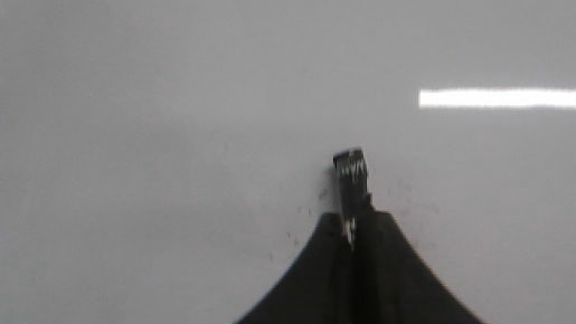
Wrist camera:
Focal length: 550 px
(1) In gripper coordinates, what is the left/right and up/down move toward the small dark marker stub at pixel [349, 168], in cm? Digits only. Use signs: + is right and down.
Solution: (-0.3, 8.4)
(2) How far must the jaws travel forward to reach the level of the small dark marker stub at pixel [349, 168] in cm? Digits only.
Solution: 24.5
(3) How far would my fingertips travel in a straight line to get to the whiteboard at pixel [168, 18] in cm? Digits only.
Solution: 31.8
